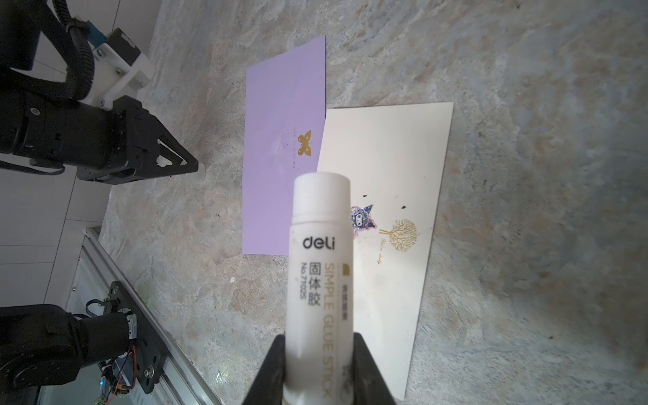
If a torch held at the camera lights two identical objects, which ends up lit more weakly, the cap near (322, 190) or the gold butterfly?

the gold butterfly

Judging sizes from this photo as if everything were the same distance away, would you overestimate or underestimate the size of the gold butterfly relative to the cap near (322, 190)?

underestimate

